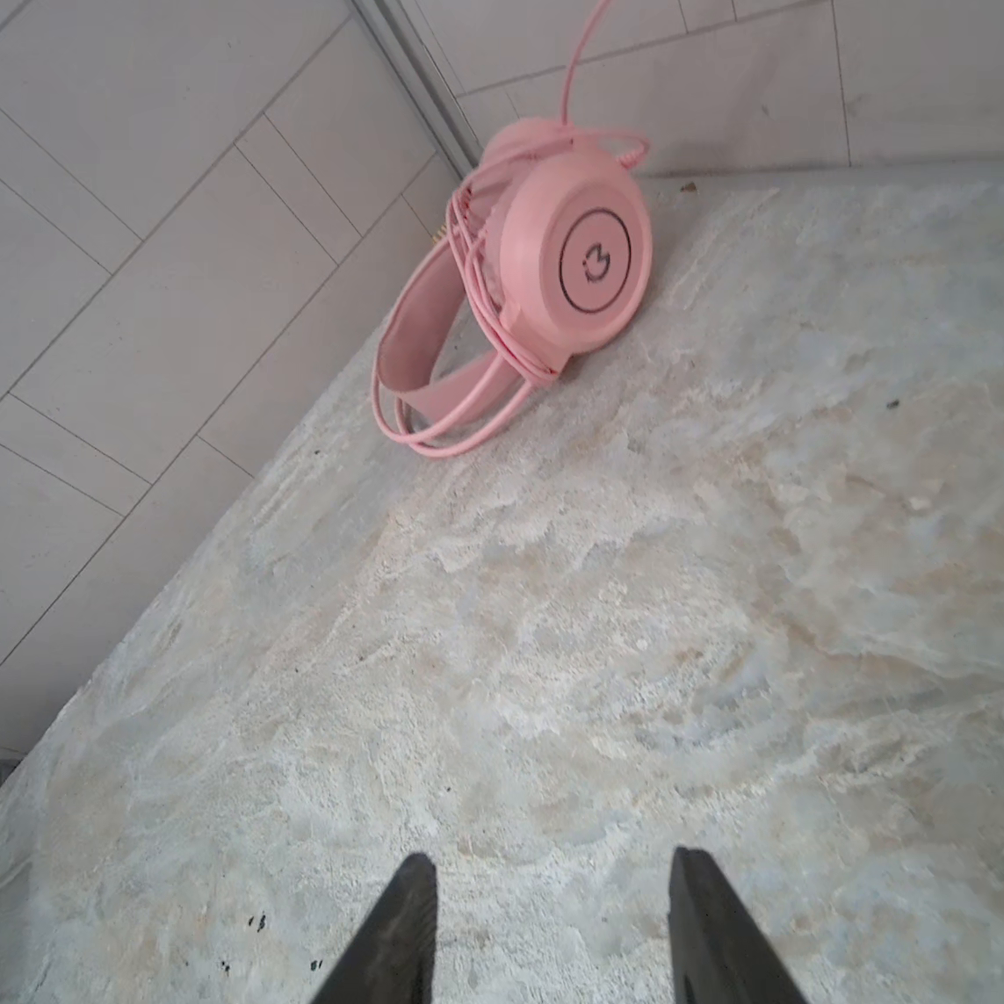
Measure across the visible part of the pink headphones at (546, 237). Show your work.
True span ≈ 14.3 cm
Opposite edges: (464, 179), (638, 302)
Span in the image = √((638 − 464)² + (302 − 179)²) = 213 px
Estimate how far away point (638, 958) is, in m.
0.205
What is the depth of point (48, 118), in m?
0.449
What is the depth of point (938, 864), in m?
0.177
